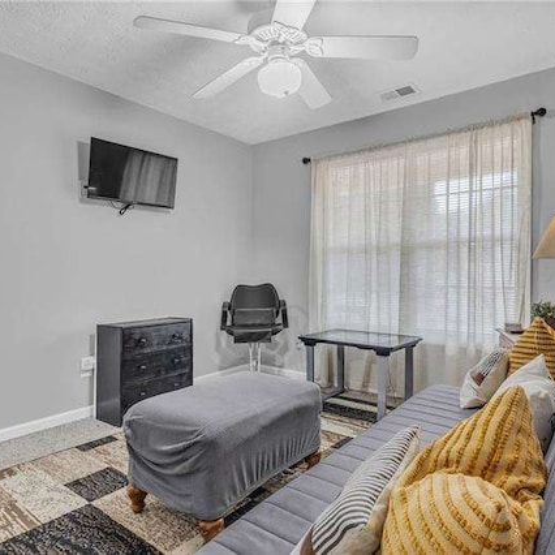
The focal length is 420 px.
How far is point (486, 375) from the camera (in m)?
1.952
